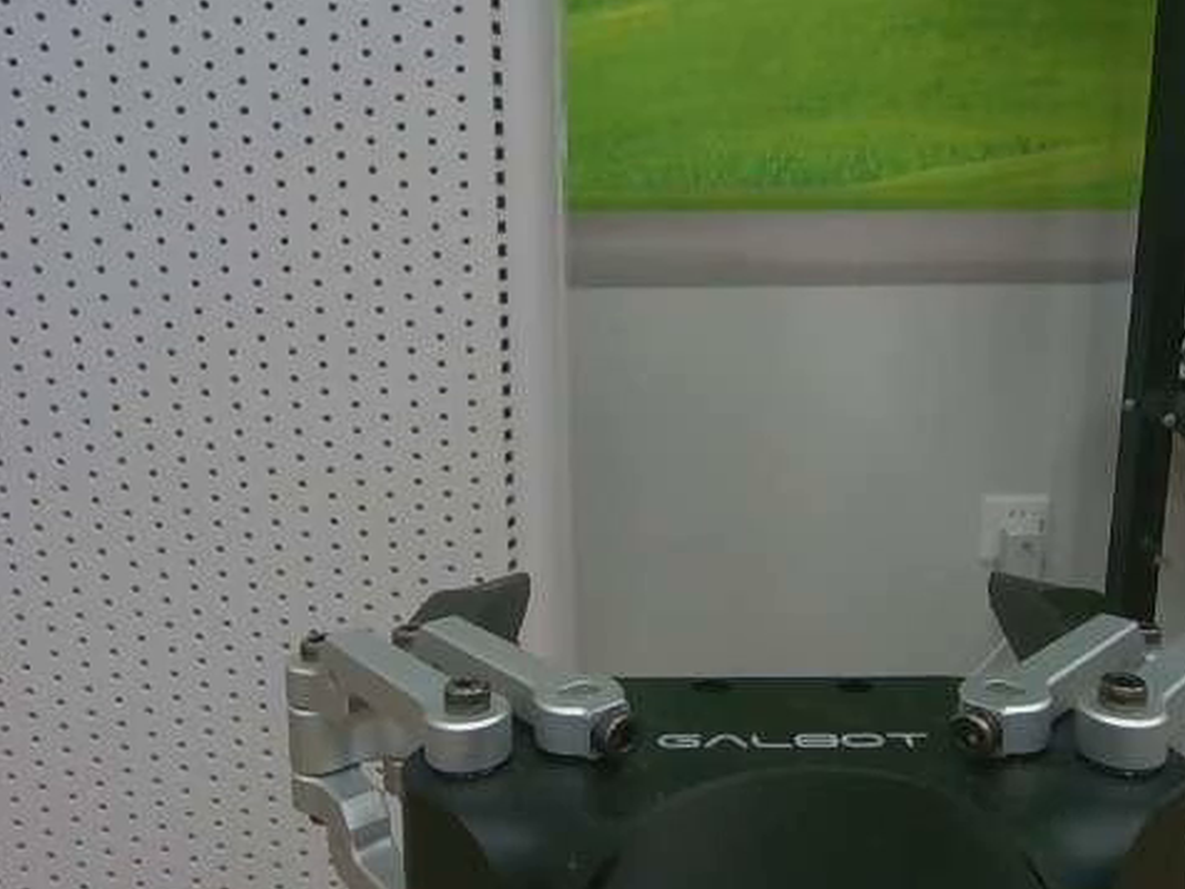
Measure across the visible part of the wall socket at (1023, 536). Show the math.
Actual span ≈ 8.1 cm
Edge pixels: (982, 536), (1049, 536)
Span in the image = 1049 - 982 = 67 px
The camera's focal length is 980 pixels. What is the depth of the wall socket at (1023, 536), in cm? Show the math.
Distance from the camera = focal length * actual span / span in the image = 980 * 8.1 / 67 = 118.5 cm
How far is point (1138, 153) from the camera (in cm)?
111.7
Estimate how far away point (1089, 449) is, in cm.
118.5
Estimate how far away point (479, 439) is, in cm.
58.4
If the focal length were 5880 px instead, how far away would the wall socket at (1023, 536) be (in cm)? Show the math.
Distance from the camera = focal length * actual span / span in the image = 5880 * 8.1 / 67 = 710.9 cm
